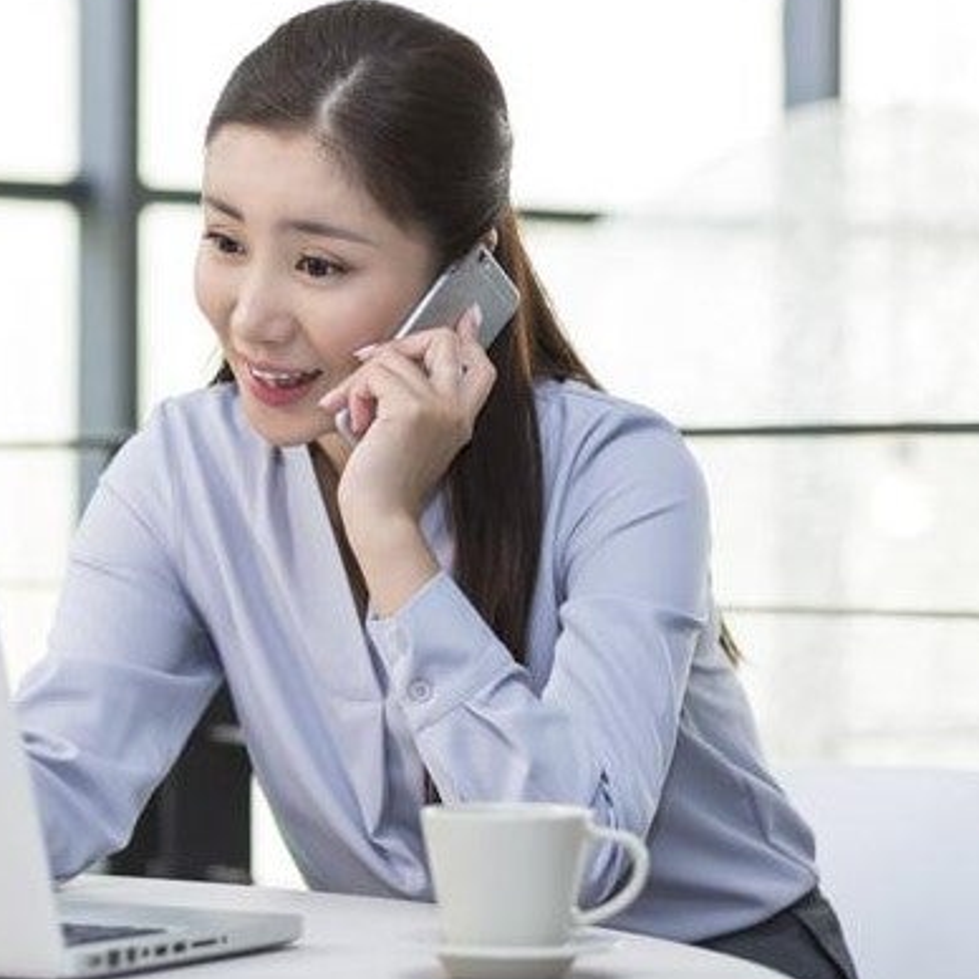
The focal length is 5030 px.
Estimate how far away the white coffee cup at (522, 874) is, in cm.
241.0
